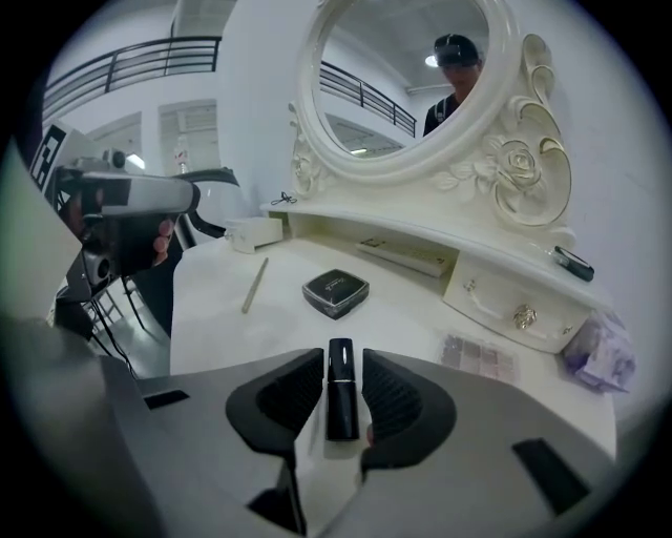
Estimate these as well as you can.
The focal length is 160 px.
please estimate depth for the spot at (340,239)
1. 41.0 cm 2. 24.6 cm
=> 1. 41.0 cm
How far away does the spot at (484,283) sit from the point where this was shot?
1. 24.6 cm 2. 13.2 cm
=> 2. 13.2 cm
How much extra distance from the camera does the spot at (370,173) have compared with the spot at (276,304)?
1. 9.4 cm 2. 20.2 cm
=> 1. 9.4 cm
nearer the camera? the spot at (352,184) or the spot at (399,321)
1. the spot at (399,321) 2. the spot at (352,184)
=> 1. the spot at (399,321)
